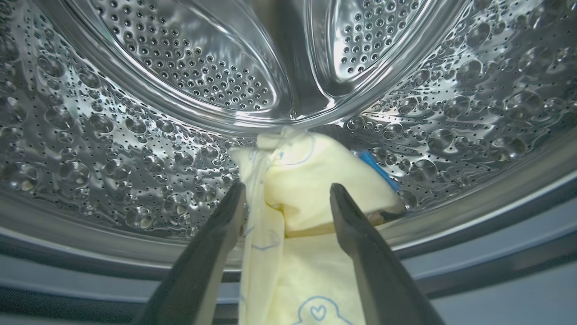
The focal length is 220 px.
### Need depth of point [433, 236] from the camera.
[A] 246 millimetres [B] 140 millimetres
B

### Say which is more distant from the camera: point [388, 259] or point [455, 281].
[A] point [388, 259] [B] point [455, 281]
B

### Taking depth into account, what's the distance between point [56, 267] and point [388, 259]?
[A] 1557 millimetres [B] 152 millimetres [C] 331 millimetres [D] 717 millimetres
B

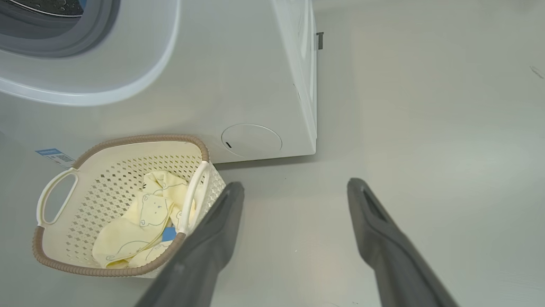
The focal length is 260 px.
### Need depth of the cream basket at [134, 141] from the camera.
[A] 774 millimetres [B] 318 millimetres [C] 496 millimetres
C

### Say which is more distant from the camera: point [321, 289] or the white washing machine at [233, 59].
[A] point [321, 289] [B] the white washing machine at [233, 59]
A

### Taking depth into account, what's the distance between the white washing machine at [233, 59] and point [324, 36]?
[A] 490 millimetres [B] 291 millimetres [C] 173 millimetres
A

